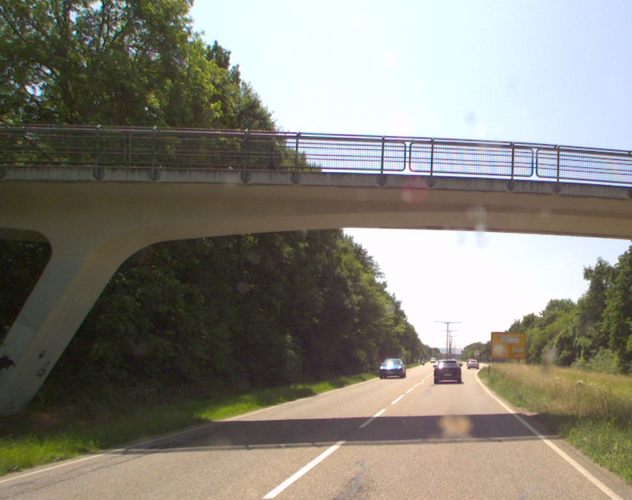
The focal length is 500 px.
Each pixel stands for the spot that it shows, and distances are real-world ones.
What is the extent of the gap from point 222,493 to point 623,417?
8.19m

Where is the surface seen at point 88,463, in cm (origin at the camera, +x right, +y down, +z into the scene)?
(-340, 327, 837)

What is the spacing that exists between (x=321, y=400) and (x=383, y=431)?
961 centimetres

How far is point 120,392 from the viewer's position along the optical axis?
59.5 ft

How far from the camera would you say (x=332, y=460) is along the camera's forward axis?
7.23 m

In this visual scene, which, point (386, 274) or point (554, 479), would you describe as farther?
point (386, 274)

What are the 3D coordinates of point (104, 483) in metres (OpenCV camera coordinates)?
(-2.61, 2.92, 6.79)

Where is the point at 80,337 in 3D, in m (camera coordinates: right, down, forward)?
(-7.23, 2.94, 18.31)

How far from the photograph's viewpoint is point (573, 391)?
1627cm

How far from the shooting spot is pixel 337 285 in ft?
132

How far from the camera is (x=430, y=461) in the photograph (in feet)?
22.2

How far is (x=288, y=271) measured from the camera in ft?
113

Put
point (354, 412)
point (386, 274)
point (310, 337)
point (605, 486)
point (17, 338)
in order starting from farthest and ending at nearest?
point (386, 274), point (310, 337), point (17, 338), point (354, 412), point (605, 486)

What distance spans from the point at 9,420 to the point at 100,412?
3.27m

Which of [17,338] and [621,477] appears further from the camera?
[17,338]

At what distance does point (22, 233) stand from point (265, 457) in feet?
34.9

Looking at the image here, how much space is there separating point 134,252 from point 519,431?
38.8 ft

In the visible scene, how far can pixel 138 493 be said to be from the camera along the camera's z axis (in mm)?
6064

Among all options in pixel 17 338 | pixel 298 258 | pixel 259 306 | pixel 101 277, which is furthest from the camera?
pixel 298 258

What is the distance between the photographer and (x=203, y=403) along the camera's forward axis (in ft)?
60.0

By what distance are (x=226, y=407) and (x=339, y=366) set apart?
35056 mm

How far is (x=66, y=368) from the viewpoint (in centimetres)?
1796

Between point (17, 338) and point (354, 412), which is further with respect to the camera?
point (17, 338)
